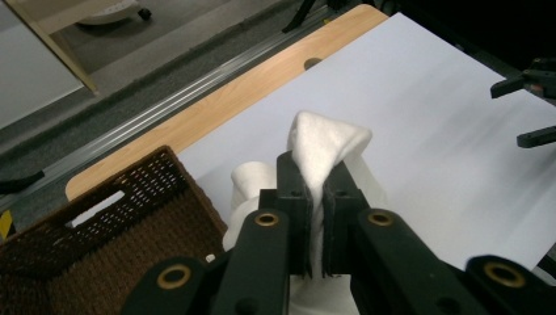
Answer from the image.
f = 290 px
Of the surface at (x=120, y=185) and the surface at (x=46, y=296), the surface at (x=120, y=185) is higher.
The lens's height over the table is 44.8 cm.
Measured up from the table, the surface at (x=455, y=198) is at 0.0 cm.
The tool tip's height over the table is 34.3 cm.
